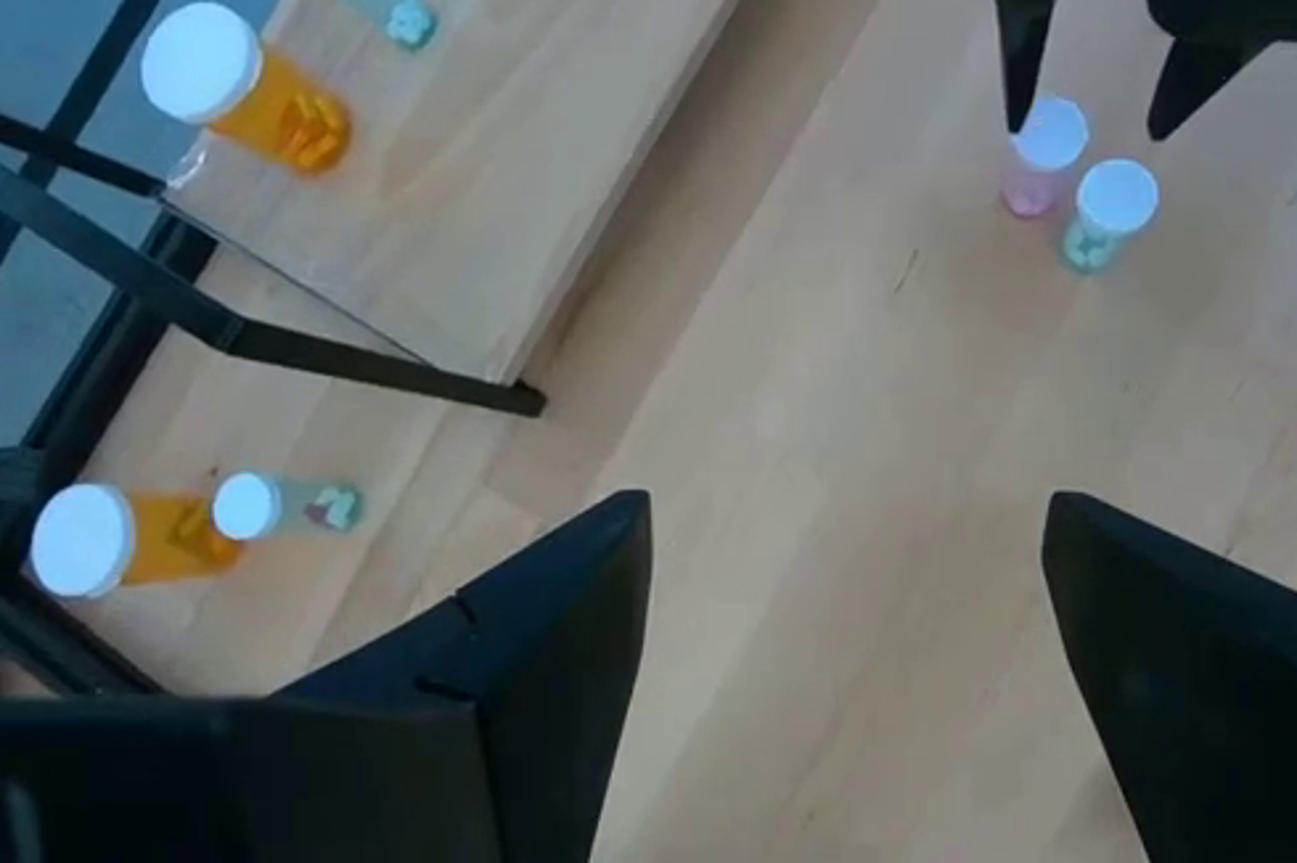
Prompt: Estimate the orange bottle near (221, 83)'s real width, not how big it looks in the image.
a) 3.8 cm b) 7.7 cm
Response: a

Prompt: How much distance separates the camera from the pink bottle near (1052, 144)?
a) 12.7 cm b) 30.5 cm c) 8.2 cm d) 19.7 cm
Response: b

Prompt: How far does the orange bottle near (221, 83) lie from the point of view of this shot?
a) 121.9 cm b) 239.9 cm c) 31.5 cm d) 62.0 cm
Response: c

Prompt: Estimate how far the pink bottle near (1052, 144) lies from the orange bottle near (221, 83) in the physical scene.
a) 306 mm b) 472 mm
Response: a

